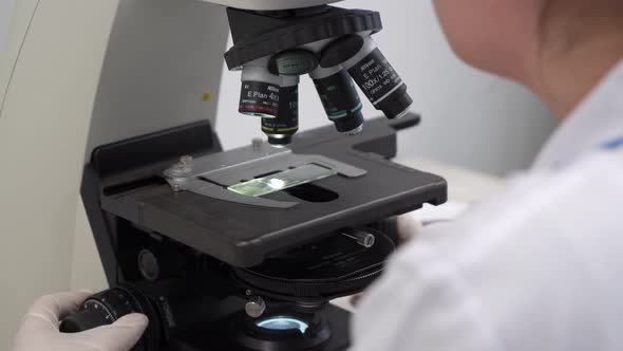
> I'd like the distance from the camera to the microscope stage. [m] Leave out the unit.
0.75
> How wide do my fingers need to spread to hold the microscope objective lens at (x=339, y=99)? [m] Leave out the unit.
0.02
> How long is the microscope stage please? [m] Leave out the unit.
0.19
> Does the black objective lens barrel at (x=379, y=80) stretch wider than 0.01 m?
Yes.
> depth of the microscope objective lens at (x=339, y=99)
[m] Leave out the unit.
0.75
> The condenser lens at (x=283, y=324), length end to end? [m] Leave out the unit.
0.03
